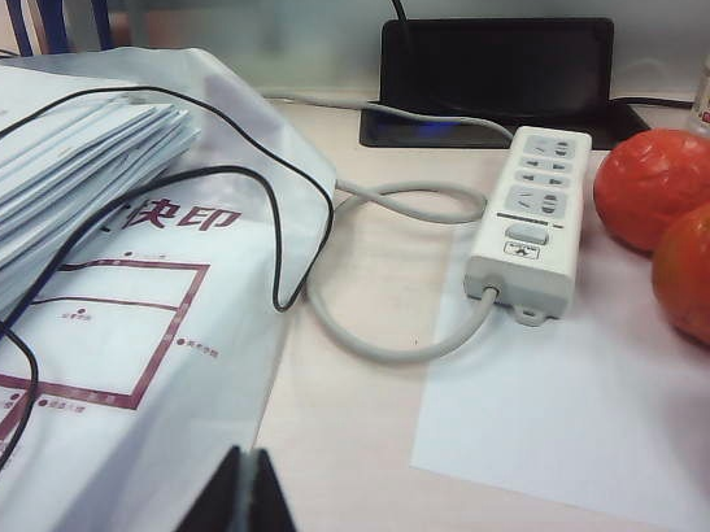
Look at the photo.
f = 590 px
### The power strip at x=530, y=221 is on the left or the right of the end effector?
Right for the power strip at x=530, y=221.

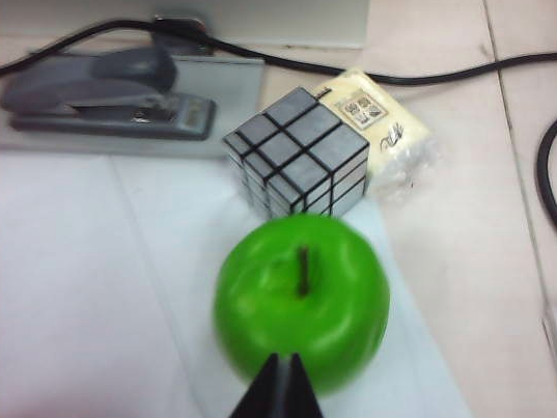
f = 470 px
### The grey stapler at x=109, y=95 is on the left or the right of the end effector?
Left for the grey stapler at x=109, y=95.

